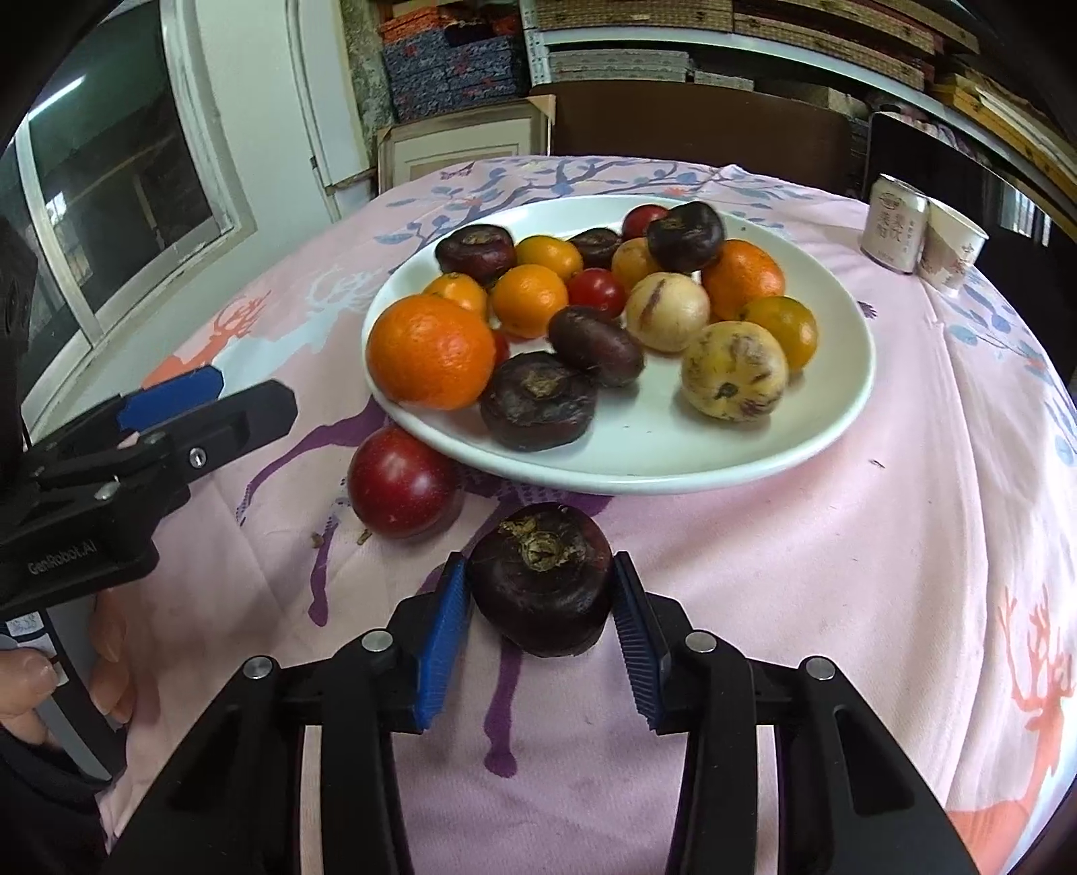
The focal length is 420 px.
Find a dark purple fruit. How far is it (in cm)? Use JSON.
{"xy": [540, 579], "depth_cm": 10.6}
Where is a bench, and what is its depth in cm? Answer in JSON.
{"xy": [842, 573], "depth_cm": 11.6}
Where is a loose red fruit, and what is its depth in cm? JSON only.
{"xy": [402, 482], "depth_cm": 12.9}
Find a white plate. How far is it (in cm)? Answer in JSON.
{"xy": [674, 458], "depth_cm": 14.7}
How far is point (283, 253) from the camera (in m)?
1.03
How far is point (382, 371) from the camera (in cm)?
12.9
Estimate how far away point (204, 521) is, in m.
0.16
